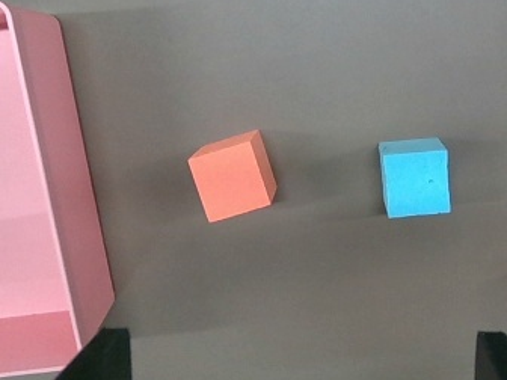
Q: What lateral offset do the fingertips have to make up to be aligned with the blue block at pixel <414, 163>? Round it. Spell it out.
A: Right: seven centimetres.
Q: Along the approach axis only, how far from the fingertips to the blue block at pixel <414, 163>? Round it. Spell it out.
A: Thirty-six centimetres.
